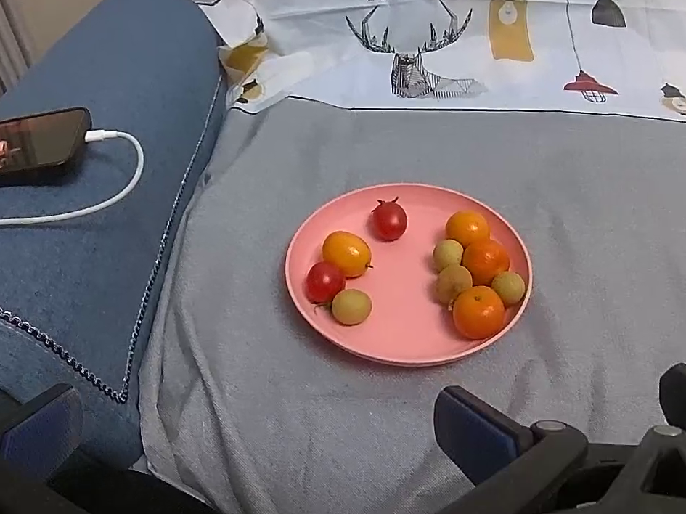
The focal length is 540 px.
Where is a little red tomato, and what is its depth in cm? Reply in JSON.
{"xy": [327, 280], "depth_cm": 41.3}
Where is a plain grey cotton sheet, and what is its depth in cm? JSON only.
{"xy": [658, 270], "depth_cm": 38.7}
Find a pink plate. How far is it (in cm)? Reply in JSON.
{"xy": [407, 329], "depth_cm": 39.5}
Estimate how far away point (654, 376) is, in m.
0.32
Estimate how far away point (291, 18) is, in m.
0.72
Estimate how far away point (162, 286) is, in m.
0.45
